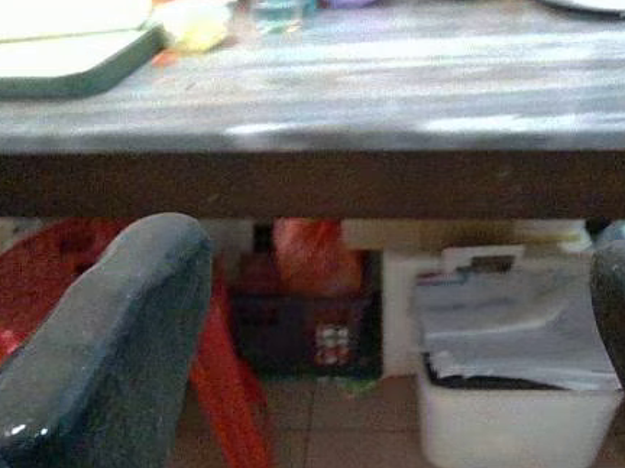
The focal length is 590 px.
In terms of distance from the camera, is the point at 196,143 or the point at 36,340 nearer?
the point at 36,340

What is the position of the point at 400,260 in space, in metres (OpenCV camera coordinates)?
(0.153, 0.045, 1.008)

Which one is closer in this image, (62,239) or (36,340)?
(36,340)

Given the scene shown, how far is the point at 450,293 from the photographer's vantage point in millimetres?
945

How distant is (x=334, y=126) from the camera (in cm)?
41.8

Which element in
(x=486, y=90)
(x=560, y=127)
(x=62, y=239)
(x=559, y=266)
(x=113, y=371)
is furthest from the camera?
(x=559, y=266)

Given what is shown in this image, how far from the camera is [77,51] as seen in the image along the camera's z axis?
0.563 m

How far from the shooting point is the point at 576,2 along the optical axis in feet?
2.346

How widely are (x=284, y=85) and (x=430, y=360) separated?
502 millimetres

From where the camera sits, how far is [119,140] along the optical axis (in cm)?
43.6

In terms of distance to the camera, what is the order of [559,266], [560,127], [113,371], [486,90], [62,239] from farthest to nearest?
[559,266]
[62,239]
[486,90]
[560,127]
[113,371]

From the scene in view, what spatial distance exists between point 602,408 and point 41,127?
0.812 metres

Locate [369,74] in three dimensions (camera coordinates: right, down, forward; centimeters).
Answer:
(5.2, -14.4, 52.5)

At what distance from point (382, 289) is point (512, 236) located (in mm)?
253

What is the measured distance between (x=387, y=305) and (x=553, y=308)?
29.1 centimetres

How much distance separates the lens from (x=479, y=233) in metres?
0.989

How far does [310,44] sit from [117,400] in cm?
61.8

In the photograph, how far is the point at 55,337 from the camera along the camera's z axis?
68 mm

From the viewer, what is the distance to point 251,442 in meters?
0.830

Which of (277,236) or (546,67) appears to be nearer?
(546,67)

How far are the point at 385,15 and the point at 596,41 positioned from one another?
10.78 inches

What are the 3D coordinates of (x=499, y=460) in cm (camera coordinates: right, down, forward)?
(30.6, 36.8, 94.3)

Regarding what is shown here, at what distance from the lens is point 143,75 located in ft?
1.839
